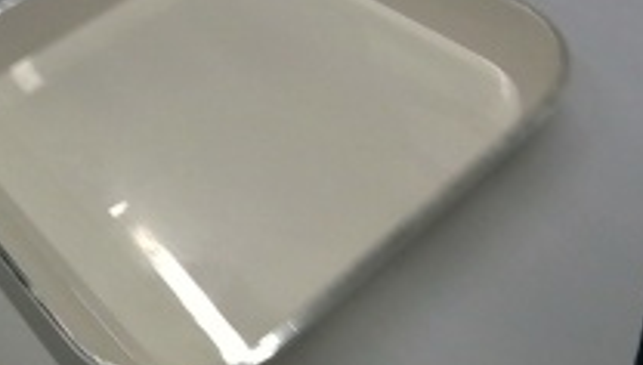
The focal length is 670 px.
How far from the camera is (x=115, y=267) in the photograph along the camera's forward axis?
16.4 cm

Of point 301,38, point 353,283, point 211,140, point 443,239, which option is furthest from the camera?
point 301,38

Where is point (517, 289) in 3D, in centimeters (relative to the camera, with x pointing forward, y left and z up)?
(16.0, -4.5, -2.5)

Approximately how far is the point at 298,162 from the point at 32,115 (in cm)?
8.6

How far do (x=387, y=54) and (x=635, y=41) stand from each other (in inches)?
2.84

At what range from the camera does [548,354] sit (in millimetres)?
150

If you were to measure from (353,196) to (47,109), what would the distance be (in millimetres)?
100

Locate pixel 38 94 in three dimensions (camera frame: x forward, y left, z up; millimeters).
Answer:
(208, 90, 28)

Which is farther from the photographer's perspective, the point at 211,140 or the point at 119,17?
the point at 119,17

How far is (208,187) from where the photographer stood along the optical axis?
0.591 feet

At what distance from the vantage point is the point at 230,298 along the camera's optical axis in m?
0.158

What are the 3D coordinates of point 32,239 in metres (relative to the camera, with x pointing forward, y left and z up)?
(0.171, 0.077, -0.015)

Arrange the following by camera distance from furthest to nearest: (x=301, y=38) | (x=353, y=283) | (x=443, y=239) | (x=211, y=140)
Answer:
(x=301, y=38), (x=211, y=140), (x=443, y=239), (x=353, y=283)

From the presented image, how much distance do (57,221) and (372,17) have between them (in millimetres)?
118

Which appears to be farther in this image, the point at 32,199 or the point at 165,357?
the point at 32,199

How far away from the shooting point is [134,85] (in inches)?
8.20

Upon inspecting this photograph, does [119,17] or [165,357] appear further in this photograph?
[119,17]

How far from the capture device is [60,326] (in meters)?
0.134

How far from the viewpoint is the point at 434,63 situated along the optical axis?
20.8 cm

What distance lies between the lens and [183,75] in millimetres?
210

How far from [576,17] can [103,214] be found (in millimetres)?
156

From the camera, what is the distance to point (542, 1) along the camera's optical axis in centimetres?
22.8

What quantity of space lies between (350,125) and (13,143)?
0.100m
